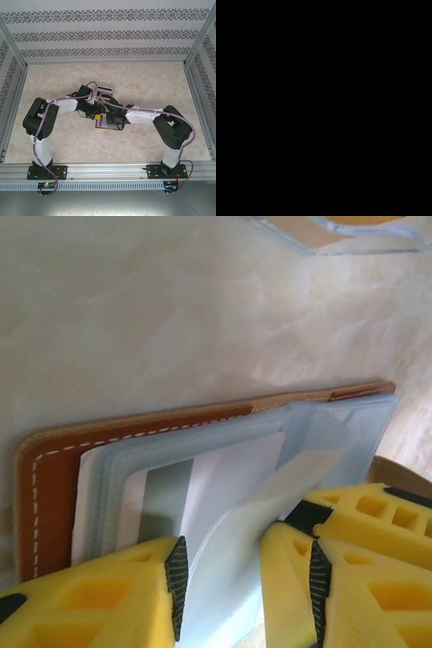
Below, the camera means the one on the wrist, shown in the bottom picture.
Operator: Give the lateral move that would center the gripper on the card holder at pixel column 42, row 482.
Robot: left 3.8 centimetres
